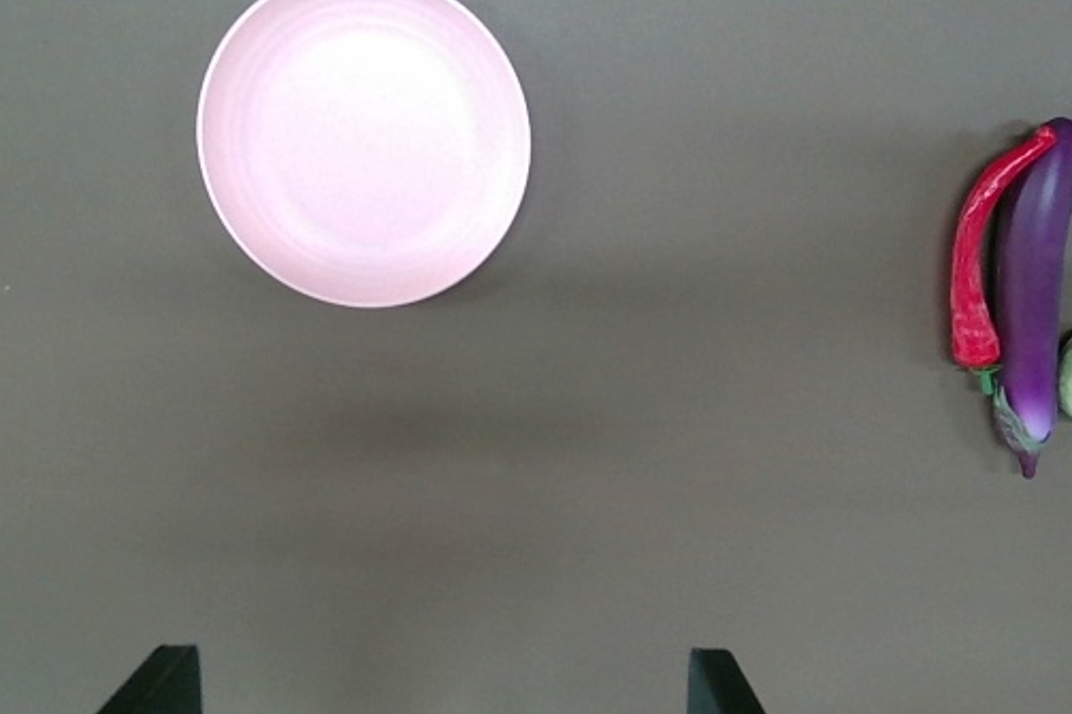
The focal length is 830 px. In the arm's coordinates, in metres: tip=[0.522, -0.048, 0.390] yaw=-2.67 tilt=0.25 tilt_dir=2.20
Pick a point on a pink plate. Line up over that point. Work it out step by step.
Pink plate: at (367, 122)
Spot straight below the gripper: (458, 258)
Error right in the image ≈ -0.053 m
Error up in the image ≈ 0.083 m
Image right, in the arm's axes = (cos(yaw), sin(yaw)) = (cos(-2.67), sin(-2.67)) = (-0.891, -0.454)
Image up, in the arm's axes = (-sin(yaw), cos(yaw)) = (0.454, -0.891)
Move = error right × image right + error up × image up = -0.053 × (-0.891, -0.454) + 0.083 × (0.454, -0.891) = (0.085, -0.050) m
Goal = tip + move = (0.522, -0.048) + (0.085, -0.050) = (0.607, -0.098) m
Length of the move = √(0.085² + (-0.050)²) = 0.099 m
Lined up before the move (within 0.02 m)? 0.099 ≥ 0.02, so no
